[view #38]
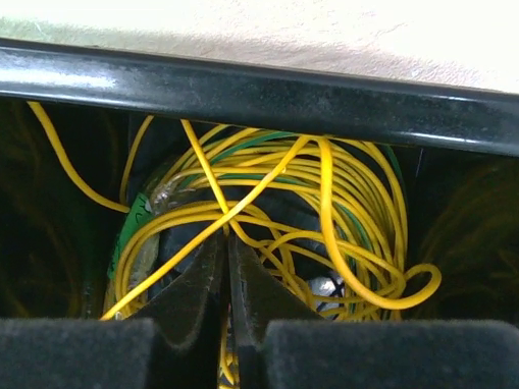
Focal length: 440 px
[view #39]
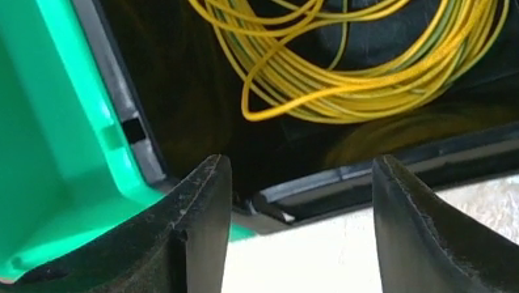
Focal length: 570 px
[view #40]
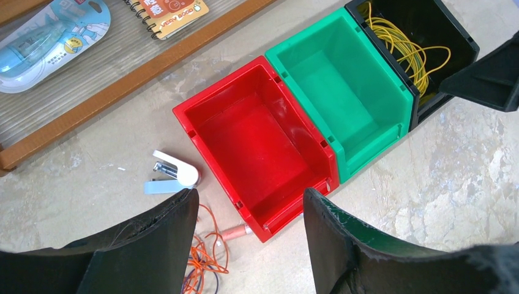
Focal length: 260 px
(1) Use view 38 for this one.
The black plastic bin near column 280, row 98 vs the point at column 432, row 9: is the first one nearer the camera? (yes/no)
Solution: yes
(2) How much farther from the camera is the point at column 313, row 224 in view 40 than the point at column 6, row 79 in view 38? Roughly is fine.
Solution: 5 centimetres
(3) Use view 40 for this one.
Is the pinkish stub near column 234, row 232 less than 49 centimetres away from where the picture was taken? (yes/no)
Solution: yes
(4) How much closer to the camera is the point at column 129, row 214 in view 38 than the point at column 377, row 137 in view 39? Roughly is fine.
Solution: 5 centimetres
